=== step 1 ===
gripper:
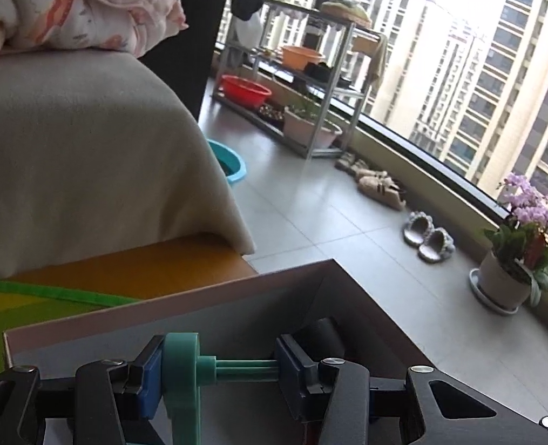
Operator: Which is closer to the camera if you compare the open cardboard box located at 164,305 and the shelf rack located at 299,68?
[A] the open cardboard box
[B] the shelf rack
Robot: [A] the open cardboard box
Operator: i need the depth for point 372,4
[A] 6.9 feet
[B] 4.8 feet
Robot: [A] 6.9 feet
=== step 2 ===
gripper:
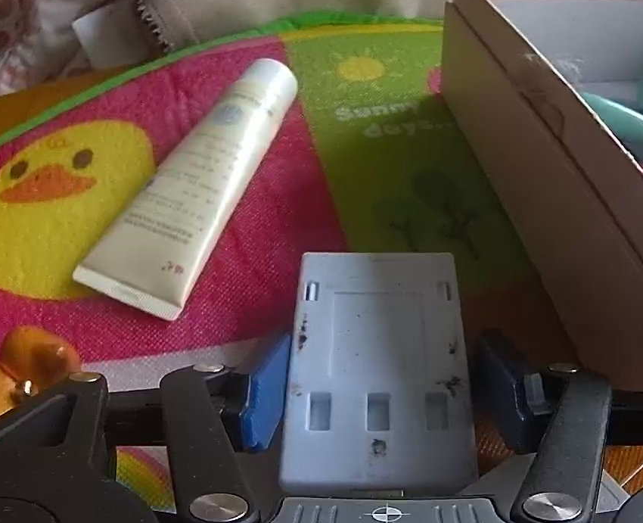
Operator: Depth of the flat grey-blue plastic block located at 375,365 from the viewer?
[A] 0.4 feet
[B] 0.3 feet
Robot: [A] 0.4 feet
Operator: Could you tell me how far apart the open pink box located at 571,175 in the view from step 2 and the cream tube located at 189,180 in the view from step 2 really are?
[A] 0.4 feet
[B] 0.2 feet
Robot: [A] 0.4 feet
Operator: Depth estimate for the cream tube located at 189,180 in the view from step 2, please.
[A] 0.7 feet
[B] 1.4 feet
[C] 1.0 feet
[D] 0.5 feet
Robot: [A] 0.7 feet
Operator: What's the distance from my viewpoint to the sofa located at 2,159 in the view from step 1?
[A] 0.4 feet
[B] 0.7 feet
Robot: [B] 0.7 feet
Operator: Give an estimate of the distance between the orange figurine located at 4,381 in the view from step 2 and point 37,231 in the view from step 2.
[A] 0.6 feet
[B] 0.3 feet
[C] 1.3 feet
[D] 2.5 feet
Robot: [B] 0.3 feet
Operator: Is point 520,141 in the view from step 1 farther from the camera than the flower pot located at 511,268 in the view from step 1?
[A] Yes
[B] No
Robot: [A] Yes
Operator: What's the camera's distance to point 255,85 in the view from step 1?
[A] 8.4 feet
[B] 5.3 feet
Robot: [A] 8.4 feet
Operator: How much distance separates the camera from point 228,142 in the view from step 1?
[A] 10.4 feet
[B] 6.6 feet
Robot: [B] 6.6 feet
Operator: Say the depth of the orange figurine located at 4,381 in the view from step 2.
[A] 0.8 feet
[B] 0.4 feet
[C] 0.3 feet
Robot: [B] 0.4 feet
